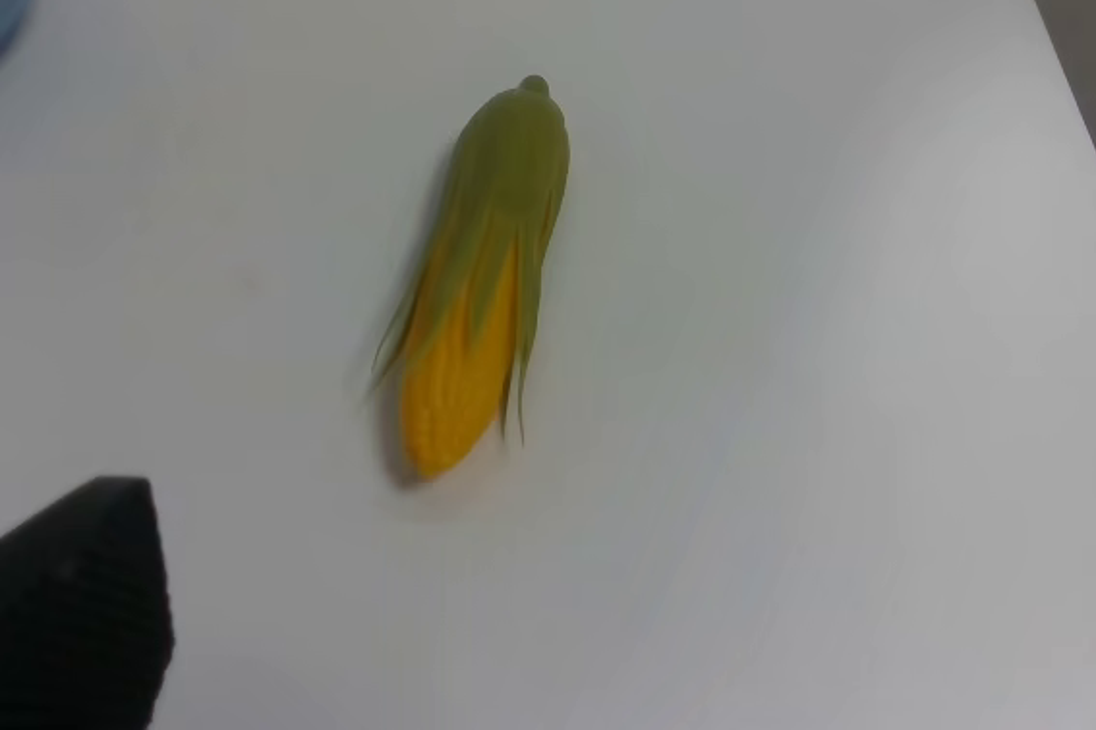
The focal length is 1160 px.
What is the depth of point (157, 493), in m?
0.408
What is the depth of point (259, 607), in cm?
38.6
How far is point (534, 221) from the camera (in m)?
0.455
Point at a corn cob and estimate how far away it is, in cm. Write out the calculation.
Pixel: (486, 277)
Endpoints: (415, 267), (540, 290)
Size in pixels = sqrt((540 - 415)^2 + (290 - 267)^2) = 127 px
Real size ≈ 4.9 cm
Distance from the camera = focal length * real size / size in pixels = 1160 * 4.9 / 127 = 44.8 cm
